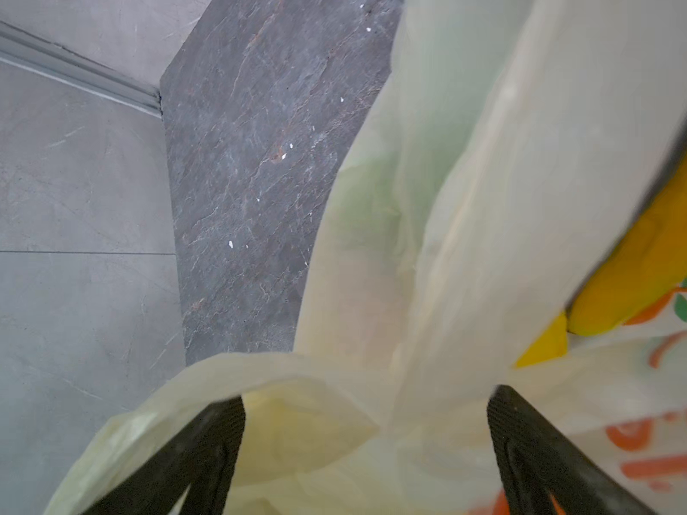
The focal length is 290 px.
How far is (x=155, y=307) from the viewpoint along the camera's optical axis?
512 millimetres

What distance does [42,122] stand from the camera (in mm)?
461

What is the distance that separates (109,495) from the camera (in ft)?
0.20

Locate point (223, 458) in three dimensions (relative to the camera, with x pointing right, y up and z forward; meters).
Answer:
(-0.034, -0.054, 0.089)

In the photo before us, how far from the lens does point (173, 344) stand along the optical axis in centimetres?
51.6

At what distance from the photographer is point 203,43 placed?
0.43 metres

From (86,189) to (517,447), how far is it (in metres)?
0.62

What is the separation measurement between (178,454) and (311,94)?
294mm

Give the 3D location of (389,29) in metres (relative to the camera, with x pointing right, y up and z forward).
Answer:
(0.039, 0.180, 0.234)

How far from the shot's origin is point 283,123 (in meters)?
0.32

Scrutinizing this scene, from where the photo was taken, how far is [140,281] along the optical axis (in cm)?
50.6

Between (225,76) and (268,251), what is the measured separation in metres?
0.24

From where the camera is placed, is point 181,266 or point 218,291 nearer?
point 218,291

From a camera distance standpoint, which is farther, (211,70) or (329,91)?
(211,70)

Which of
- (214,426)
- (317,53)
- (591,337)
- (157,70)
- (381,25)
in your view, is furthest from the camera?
(157,70)

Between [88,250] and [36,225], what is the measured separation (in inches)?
2.38

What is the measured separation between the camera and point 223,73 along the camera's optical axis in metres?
0.39

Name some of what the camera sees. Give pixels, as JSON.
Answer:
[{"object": "yellow banana", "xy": [685, 200]}]
